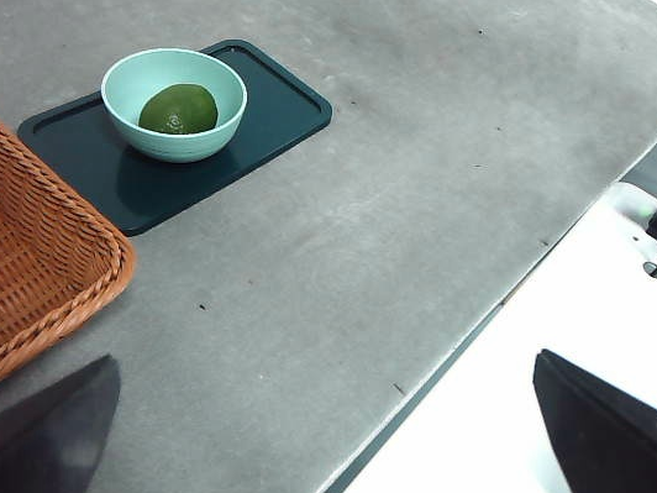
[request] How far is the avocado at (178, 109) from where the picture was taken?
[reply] 48.8 cm
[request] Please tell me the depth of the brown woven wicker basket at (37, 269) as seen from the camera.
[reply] 40.9 cm
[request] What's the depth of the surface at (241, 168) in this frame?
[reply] 51.5 cm
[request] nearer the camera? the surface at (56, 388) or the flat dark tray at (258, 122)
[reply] The surface at (56, 388)
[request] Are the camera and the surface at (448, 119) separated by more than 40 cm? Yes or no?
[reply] Yes
